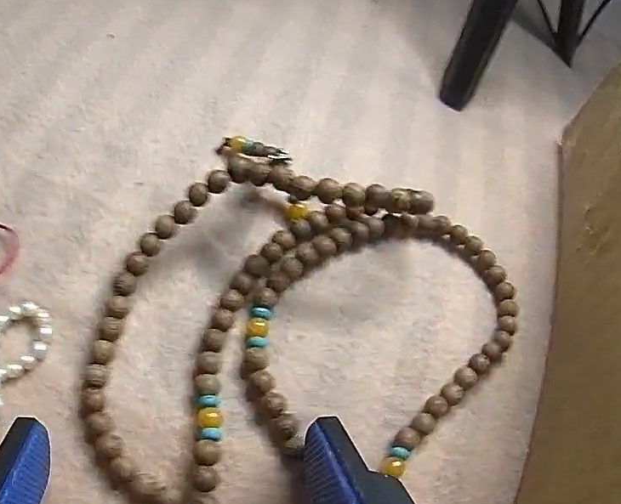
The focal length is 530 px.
- the spot at pixel (x=342, y=178) observed depth: 17.6 centimeters.
- depth of the spot at pixel (x=450, y=130): 20.5 centimeters.
- 3D distance between the spot at pixel (x=450, y=130) and the spot at pixel (x=321, y=287): 9.6 centimeters.
- range to the spot at pixel (x=327, y=288): 15.4 centimeters.
- camera depth of the spot at pixel (x=321, y=287): 15.3 centimeters.
- estimated 3D distance, the spot at pixel (x=76, y=58) to the spot at pixel (x=329, y=282): 12.6 centimeters.
- farther from lens, the spot at pixel (x=259, y=279) or the spot at pixel (x=76, y=58): The spot at pixel (x=76, y=58).
